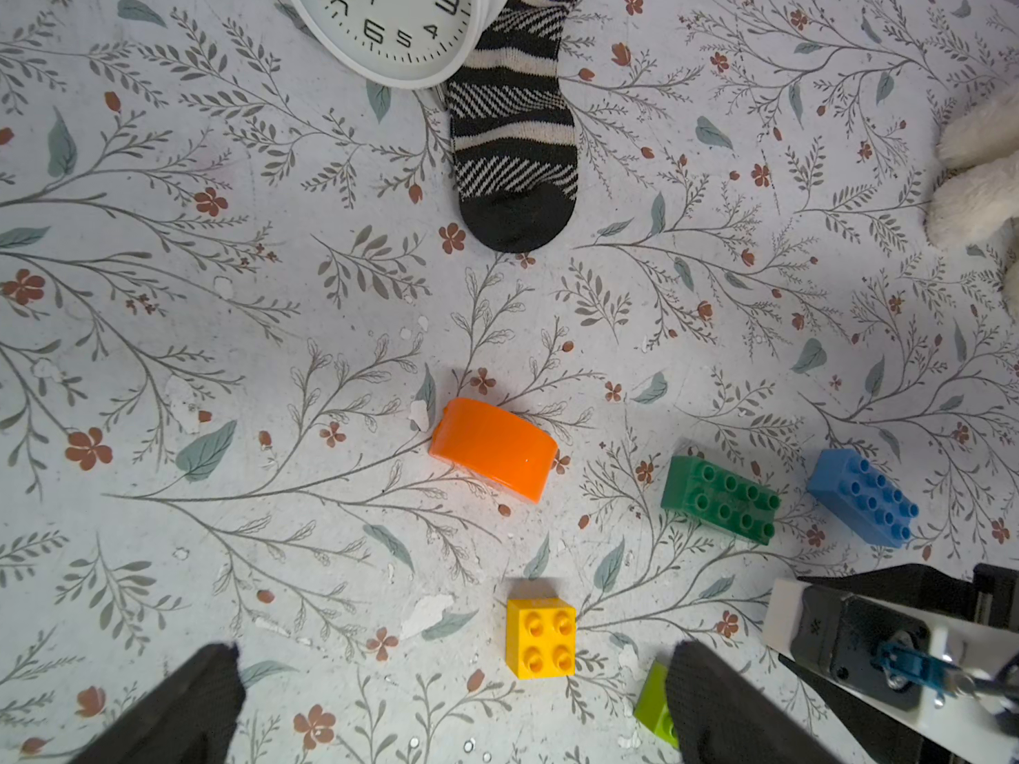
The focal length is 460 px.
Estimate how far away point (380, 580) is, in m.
0.240
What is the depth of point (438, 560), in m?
0.248
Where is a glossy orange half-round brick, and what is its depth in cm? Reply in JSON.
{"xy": [486, 439], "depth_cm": 22.6}
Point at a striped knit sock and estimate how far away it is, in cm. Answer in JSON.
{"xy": [513, 129], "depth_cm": 26.9}
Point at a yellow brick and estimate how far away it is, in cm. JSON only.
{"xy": [541, 620], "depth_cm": 23.6}
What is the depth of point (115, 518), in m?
0.214
